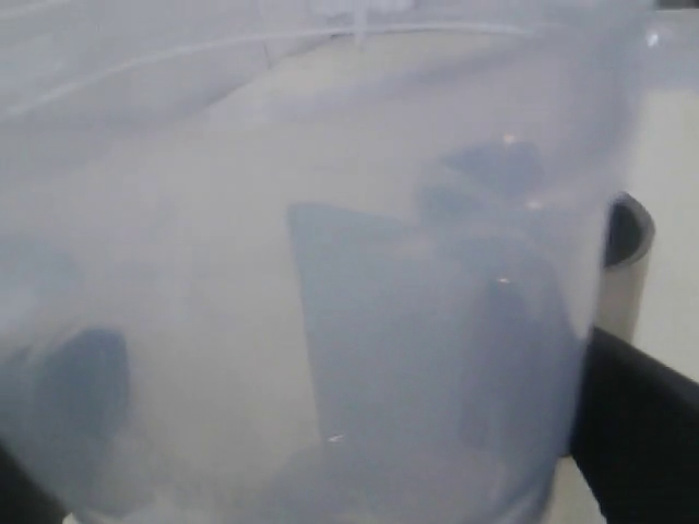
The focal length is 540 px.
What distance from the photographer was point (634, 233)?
0.586 feet

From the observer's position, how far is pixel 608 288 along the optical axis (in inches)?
6.33

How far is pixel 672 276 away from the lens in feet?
0.861

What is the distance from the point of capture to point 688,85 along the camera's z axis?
466 mm

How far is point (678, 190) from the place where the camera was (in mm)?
328
